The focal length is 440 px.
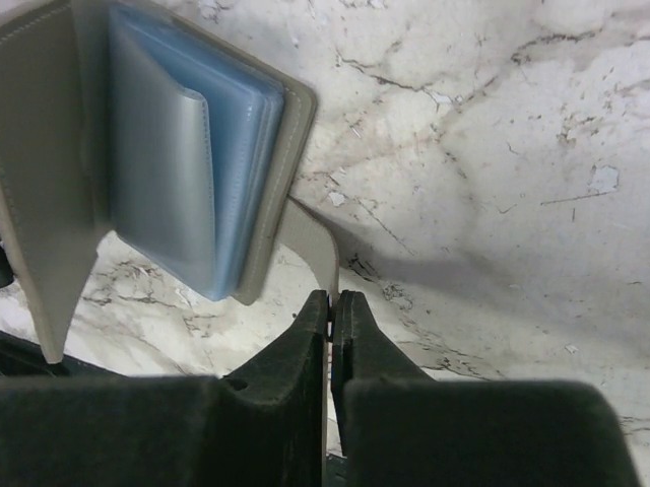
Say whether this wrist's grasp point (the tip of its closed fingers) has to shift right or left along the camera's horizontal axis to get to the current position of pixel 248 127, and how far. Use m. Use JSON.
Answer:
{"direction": "left", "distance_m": 0.028}

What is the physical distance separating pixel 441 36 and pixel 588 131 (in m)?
0.045

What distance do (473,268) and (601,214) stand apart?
0.136ft

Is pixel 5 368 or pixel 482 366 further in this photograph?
pixel 5 368

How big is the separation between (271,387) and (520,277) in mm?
95

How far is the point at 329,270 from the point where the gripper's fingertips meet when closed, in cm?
2.0

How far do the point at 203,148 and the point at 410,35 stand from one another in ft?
0.243

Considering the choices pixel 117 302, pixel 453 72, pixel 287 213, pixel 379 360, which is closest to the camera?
pixel 379 360

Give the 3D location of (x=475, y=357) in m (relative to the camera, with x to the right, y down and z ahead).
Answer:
(0.056, 0.042, 0.159)

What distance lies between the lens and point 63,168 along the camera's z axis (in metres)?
0.148

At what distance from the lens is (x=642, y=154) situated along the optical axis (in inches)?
4.06

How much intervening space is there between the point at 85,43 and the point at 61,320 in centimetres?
9.3

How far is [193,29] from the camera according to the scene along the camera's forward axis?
15.1 cm

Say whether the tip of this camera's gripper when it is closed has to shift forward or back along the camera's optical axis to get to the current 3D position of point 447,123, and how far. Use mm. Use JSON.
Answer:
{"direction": "back", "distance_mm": 25}

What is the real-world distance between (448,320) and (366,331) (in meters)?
0.064

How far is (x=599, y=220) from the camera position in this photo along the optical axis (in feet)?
0.379

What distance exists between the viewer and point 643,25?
9.2cm

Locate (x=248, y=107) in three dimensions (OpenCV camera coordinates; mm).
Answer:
(-23, -41, 133)

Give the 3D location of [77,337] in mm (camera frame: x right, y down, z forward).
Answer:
(-176, 67, 325)

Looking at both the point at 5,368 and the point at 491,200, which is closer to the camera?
the point at 491,200

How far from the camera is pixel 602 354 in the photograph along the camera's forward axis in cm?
13.3

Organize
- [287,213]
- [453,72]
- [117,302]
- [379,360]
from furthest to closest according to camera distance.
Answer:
[117,302]
[287,213]
[453,72]
[379,360]

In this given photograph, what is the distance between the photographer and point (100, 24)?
144 mm

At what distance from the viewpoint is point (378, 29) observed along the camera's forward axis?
0.398 ft

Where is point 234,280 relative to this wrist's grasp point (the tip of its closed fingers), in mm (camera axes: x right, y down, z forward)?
(-42, -4, 35)

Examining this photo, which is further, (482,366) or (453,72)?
(482,366)

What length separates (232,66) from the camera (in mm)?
137
